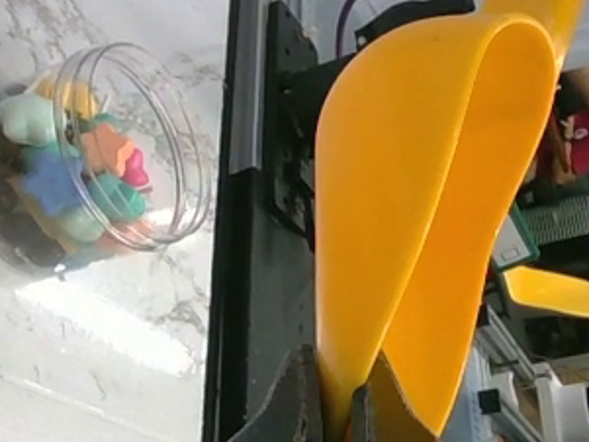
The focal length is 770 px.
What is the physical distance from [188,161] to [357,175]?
1.086 ft

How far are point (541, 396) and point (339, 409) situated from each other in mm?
1125

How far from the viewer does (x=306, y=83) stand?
56.8 centimetres

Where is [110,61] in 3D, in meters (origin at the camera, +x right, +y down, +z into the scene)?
(-0.095, -0.083, 0.413)

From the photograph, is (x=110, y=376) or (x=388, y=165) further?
(x=110, y=376)

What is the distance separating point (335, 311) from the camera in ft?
0.407

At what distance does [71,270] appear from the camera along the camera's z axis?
1.125 ft

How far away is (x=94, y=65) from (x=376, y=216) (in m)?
0.289

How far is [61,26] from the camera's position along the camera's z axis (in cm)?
38.3

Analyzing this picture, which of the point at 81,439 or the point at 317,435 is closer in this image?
the point at 317,435

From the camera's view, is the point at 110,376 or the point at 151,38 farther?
the point at 151,38

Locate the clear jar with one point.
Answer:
(186, 175)

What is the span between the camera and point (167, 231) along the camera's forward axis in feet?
1.342

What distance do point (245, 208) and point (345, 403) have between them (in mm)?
405

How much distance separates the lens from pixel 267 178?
531 mm

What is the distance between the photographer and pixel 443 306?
158 millimetres

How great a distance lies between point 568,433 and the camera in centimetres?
110.0

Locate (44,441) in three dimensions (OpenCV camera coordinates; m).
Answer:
(-0.098, 0.087, 0.303)
